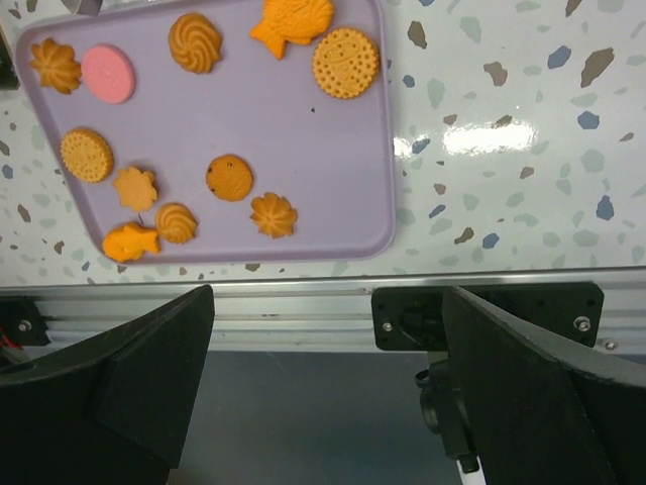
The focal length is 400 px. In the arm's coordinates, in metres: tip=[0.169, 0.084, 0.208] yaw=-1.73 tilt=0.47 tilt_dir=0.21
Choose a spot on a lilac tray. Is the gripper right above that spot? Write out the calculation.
Lilac tray: pixel (317, 149)
Spot straight below the gripper: (373, 169)
Error right in the image ≈ -0.047 m
Error up in the image ≈ 0.016 m
Image right, in the arm's axes = (cos(yaw), sin(yaw)) = (cos(-1.73), sin(-1.73)) = (-0.159, -0.987)
Image up, in the arm's axes = (-sin(yaw), cos(yaw)) = (0.987, -0.159)
Move = error right × image right + error up × image up = -0.047 × (-0.159, -0.987) + 0.016 × (0.987, -0.159) = (0.023, 0.044) m
New position = tip + move = (0.169, 0.084) + (0.023, 0.044) = (0.192, 0.128) m
Distance to move = √(0.023² + 0.044²) = 0.050 m
Lined up (within 0.02 m)? 0.050 ≥ 0.02, so no
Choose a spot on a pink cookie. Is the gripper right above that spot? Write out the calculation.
Pink cookie: pixel (106, 68)
Spot straight below the gripper: (373, 169)
Error right in the image ≈ -0.219 m
Error up in the image ≈ 0.078 m
Image right, in the arm's axes = (cos(yaw), sin(yaw)) = (cos(-1.73), sin(-1.73)) = (-0.159, -0.987)
Image up, in the arm's axes = (-sin(yaw), cos(yaw)) = (0.987, -0.159)
Move = error right × image right + error up × image up = -0.219 × (-0.159, -0.987) + 0.078 × (0.987, -0.159) = (0.112, 0.204) m
New position = tip + move = (0.169, 0.084) + (0.112, 0.204) = (0.281, 0.288) m
Distance to move = √(0.112² + 0.204²) = 0.233 m
Lined up (within 0.02 m)? 0.233 ≥ 0.02, so no
